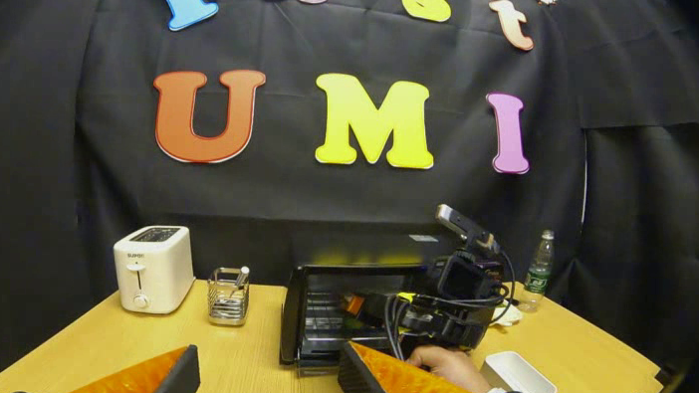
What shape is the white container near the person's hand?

It is a rectangular open container.

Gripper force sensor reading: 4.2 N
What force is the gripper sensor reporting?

4.2 N

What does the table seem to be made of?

It seems to be made of light-coloured wood or a wood-look material.

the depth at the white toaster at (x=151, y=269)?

17.7in

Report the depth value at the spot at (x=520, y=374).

12.2in

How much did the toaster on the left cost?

I can't tell the toaster's price from a photo.

